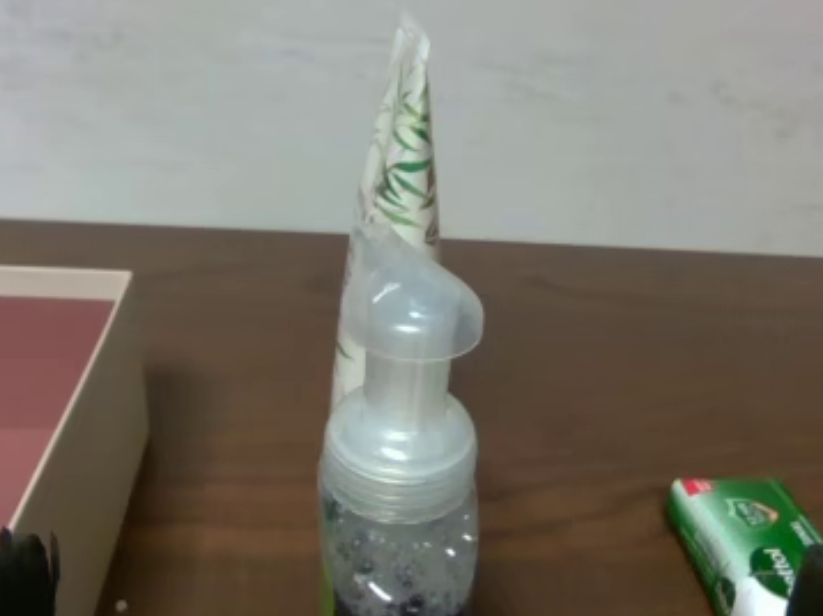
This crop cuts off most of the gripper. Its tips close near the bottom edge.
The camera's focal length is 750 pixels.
* **lateral correction for the green packet:** 14 centimeters right
* **gripper tip distance to the bottle:** 9 centimeters
* **fingertips to the green packet along approach axis:** 19 centimeters
